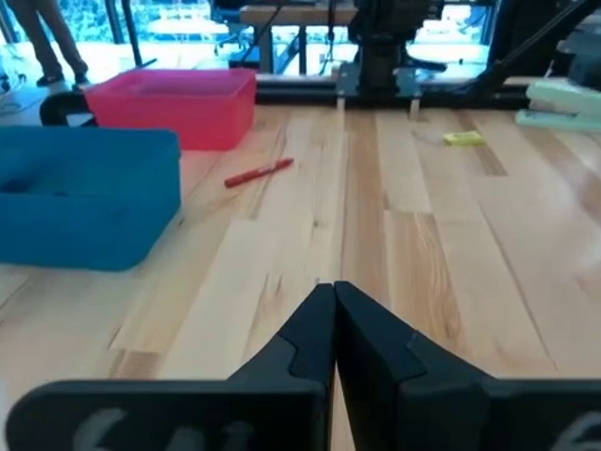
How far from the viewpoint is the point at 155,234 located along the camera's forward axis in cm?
32.5

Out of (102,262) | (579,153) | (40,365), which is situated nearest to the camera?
(40,365)

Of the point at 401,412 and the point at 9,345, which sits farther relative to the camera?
the point at 9,345

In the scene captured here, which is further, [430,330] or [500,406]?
[430,330]

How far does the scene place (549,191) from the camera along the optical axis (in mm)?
394

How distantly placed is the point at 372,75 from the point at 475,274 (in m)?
0.398

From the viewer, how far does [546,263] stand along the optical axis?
30.3cm

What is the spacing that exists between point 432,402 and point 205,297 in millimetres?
244

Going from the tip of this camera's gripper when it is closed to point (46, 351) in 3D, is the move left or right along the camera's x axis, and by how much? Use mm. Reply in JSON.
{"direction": "left", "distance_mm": 160}

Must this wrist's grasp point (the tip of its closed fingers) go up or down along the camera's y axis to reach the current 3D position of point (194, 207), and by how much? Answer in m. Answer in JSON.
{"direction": "up", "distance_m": 0.037}

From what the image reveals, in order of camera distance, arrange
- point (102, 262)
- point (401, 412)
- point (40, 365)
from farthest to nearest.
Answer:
1. point (102, 262)
2. point (40, 365)
3. point (401, 412)

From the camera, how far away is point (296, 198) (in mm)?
388

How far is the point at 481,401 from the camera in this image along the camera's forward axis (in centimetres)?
3.7

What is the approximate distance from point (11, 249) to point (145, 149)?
0.133 metres

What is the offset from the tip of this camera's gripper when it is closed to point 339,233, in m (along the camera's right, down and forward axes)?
(0.024, -0.013, 0.229)

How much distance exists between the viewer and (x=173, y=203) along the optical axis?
35.4cm

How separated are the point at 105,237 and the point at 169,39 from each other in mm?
3947

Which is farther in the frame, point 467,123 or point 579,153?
point 467,123

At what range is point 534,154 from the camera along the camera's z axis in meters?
0.464

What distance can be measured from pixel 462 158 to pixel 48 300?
1.383ft

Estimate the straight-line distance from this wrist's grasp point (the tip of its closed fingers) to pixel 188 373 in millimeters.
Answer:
149

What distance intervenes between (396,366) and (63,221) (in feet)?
0.900

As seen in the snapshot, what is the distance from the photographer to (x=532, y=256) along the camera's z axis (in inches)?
12.23

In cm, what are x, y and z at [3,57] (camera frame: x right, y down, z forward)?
(-273.6, -154.9, 365.6)

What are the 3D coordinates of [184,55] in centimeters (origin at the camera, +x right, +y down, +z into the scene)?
(-102.8, -150.2, 357.4)

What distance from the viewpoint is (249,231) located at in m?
0.342

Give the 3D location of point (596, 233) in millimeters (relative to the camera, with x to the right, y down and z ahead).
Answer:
(244, 7, 335)
